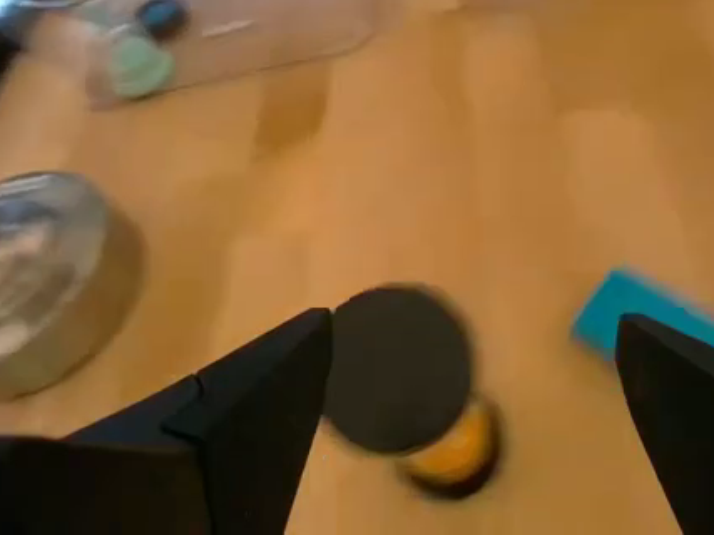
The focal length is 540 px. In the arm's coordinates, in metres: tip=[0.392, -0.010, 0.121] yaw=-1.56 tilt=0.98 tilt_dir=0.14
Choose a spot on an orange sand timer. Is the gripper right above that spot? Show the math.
Orange sand timer: at (403, 385)
Where the gripper would land: (511, 474)
Error right in the picture ≈ -0.021 m
Error up in the picture ≈ 0.001 m
Picture right, in the arm's axes = (cos(yaw), sin(yaw)) = (cos(-1.56), sin(-1.56)) = (0.011, -1.000)
Picture up, in the arm's axes = (-sin(yaw), cos(yaw)) = (1.000, 0.011)
Move = error right * picture right + error up * picture up = -0.021 * (0.011, -1.000) + 0.001 * (1.000, 0.011) = (0.001, 0.021) m
Target = tip + move = (0.392, -0.010) + (0.001, 0.021) = (0.393, 0.011) m
Length of the move = sqrt(0.001^2 + 0.021^2) = 0.021 m
Lined up (within 0.02 m)? 0.021 >= 0.02, so no
